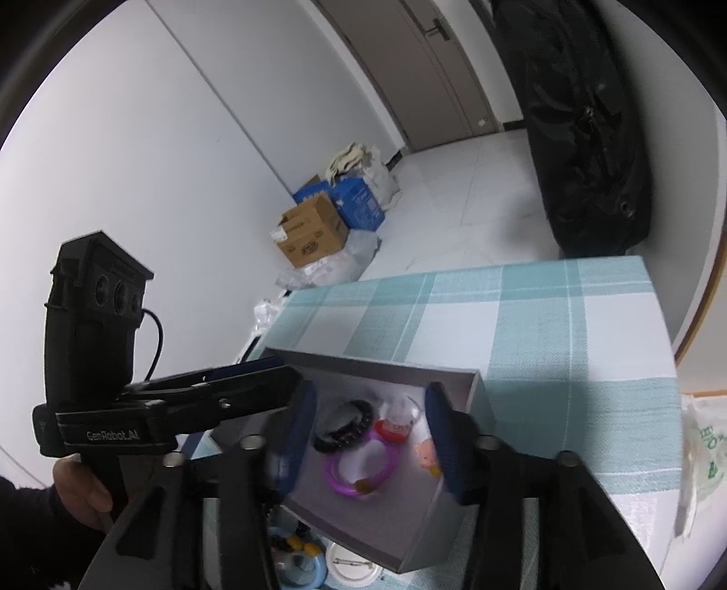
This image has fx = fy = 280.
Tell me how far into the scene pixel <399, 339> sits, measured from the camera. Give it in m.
Depth: 0.251 m.

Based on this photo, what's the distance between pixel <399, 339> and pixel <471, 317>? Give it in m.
Somewhere around 0.067 m.

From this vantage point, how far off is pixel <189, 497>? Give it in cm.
Around 5.3 cm.

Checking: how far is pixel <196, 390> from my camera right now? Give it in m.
0.097 m or so.

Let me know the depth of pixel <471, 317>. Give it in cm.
It's about 22.5 cm away.

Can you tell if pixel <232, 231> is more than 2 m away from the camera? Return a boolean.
false

